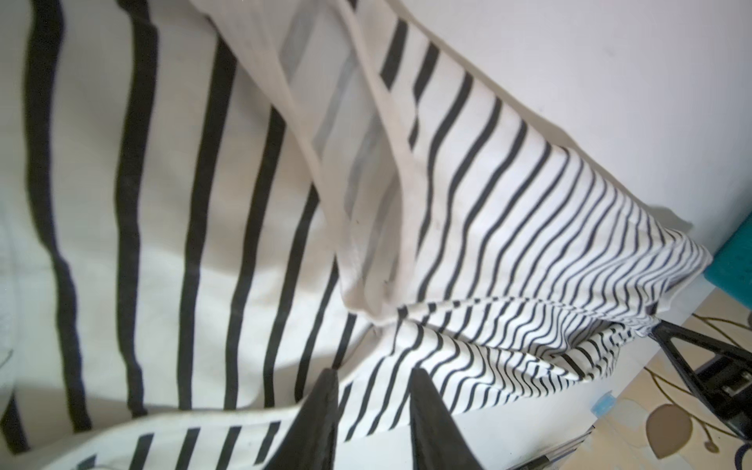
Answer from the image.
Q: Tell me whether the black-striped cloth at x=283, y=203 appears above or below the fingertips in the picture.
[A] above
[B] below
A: [A]
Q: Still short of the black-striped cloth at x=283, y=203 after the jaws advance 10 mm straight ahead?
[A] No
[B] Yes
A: [B]
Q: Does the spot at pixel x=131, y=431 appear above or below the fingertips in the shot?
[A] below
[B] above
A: [A]
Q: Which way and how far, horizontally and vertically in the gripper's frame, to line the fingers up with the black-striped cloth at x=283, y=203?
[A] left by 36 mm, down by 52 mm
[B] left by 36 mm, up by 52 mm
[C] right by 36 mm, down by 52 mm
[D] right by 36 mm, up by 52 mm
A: [B]
